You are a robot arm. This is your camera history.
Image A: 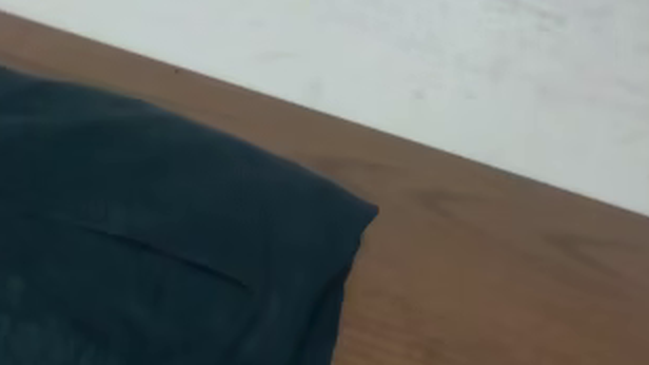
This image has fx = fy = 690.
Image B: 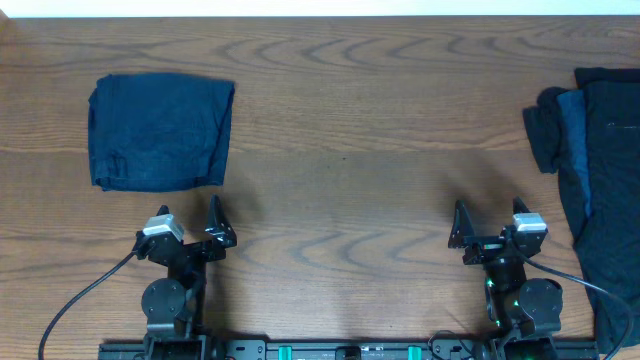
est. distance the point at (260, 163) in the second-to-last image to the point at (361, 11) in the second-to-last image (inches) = 8.7
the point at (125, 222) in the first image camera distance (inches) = 12.5
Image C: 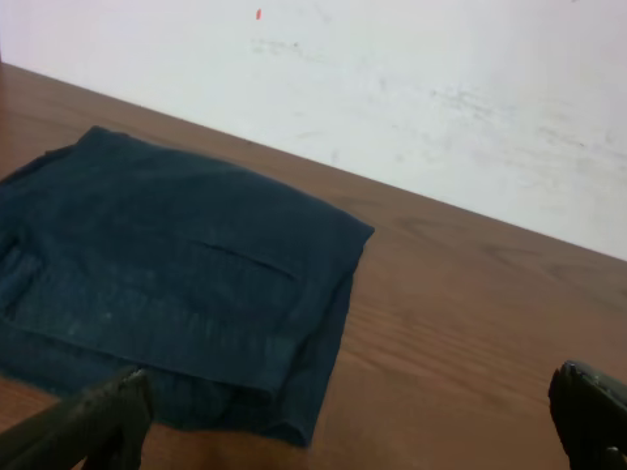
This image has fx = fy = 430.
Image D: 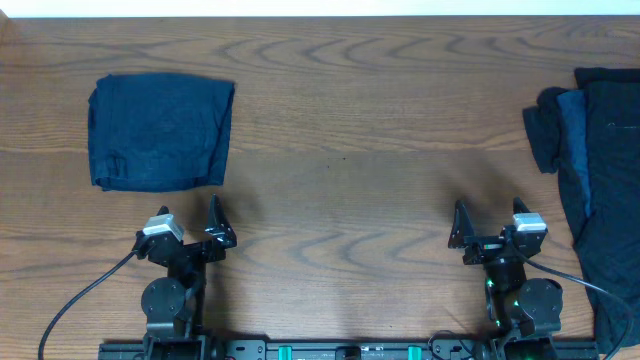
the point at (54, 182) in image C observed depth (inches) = 12.8
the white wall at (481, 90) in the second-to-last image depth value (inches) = 19.9
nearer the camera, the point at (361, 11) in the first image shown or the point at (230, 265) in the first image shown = point at (230, 265) in the first image shown
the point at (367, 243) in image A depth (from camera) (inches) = 17.8
